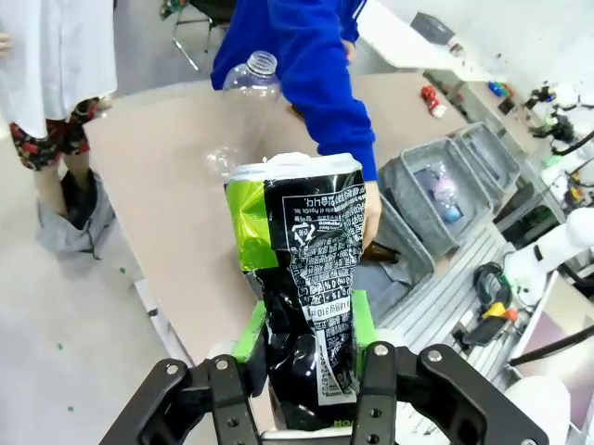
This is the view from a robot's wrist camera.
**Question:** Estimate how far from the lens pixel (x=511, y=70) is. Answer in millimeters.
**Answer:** 2535

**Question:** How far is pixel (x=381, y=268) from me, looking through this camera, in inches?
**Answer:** 24.0

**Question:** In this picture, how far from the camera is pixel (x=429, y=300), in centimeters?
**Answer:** 81.9

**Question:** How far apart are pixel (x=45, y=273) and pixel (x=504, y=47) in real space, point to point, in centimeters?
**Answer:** 386.4

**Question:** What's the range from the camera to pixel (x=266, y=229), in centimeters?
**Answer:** 10.9

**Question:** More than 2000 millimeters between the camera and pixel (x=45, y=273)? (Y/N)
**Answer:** N.

